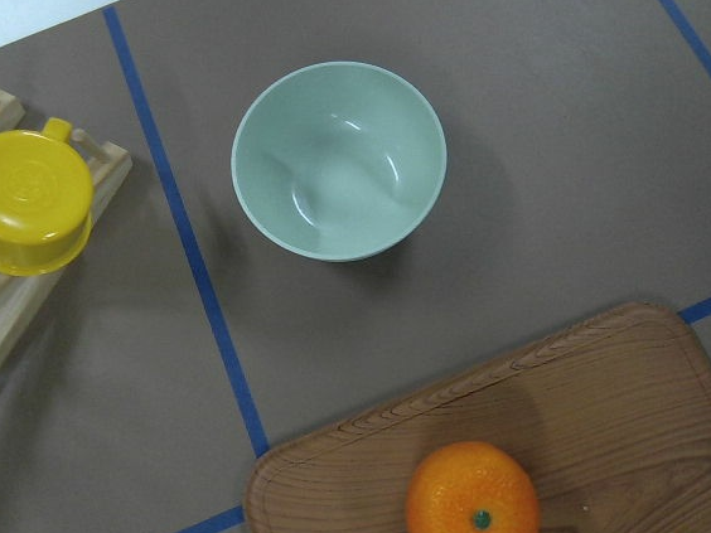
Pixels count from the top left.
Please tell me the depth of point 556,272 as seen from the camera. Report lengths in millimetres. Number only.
396
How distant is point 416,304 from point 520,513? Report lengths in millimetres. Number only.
145
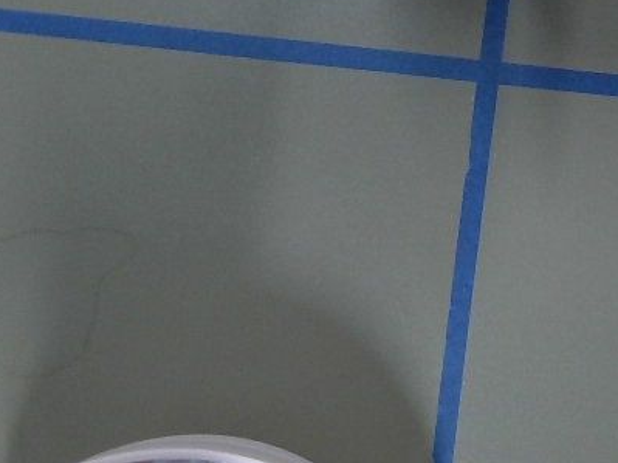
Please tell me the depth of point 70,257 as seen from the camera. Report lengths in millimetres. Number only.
335
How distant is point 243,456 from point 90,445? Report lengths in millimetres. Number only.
116
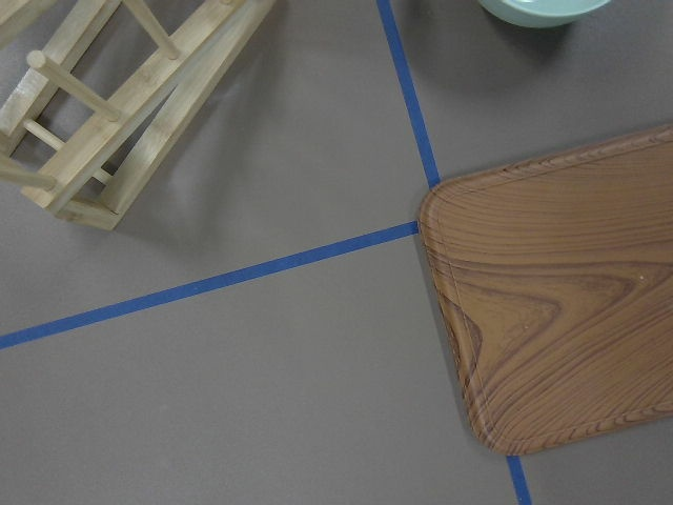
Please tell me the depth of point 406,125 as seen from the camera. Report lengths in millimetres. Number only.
389
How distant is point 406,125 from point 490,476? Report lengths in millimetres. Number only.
281
